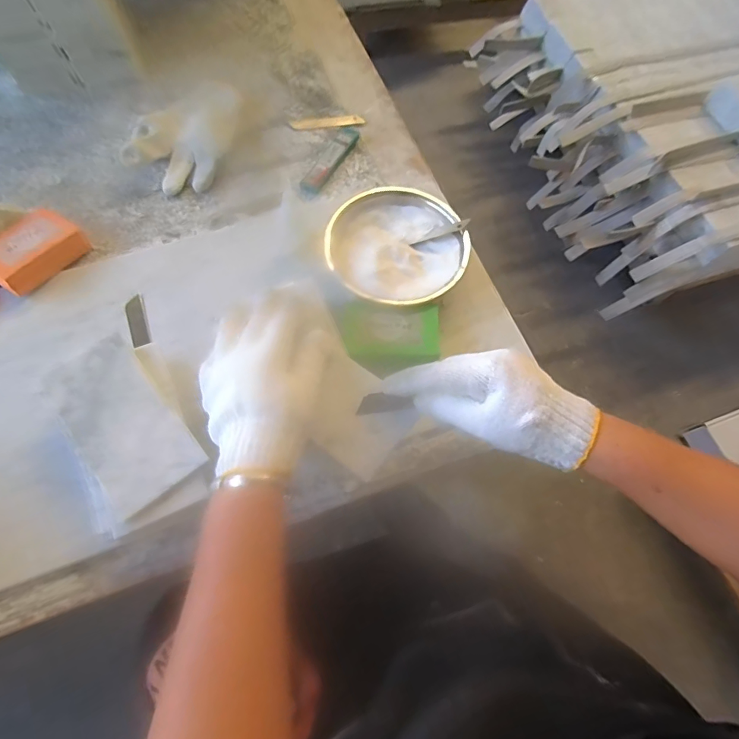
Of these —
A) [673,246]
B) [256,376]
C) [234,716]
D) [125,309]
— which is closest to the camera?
[234,716]

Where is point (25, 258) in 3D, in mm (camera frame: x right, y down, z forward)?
(-360, -116, 473)

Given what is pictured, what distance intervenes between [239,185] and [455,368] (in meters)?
0.386

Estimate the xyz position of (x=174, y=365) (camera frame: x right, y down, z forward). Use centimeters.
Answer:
(-18.0, -0.4, 41.7)

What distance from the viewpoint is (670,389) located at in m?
1.473

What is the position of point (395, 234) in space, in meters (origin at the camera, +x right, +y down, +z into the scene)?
(0.028, -0.146, 0.490)

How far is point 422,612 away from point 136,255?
53.1 centimetres

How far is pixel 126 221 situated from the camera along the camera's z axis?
53.1cm

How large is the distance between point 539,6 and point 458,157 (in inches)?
19.98

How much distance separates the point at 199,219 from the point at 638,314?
56.43 inches

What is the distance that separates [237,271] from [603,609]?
111.5 cm

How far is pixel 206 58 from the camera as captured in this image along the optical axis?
25.30 inches

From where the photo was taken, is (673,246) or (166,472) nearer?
(166,472)

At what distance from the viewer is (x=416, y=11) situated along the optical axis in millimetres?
1721

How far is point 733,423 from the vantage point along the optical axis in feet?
3.906

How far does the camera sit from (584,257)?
1.420 meters

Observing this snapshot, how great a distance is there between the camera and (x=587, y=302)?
1449 mm

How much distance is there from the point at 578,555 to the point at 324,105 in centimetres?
108.5

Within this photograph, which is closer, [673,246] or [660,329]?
[673,246]

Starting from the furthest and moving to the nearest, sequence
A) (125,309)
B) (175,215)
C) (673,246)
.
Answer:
(673,246)
(175,215)
(125,309)

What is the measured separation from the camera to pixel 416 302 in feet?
1.446

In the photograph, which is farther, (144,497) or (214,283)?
(214,283)

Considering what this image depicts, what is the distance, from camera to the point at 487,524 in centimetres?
118.6
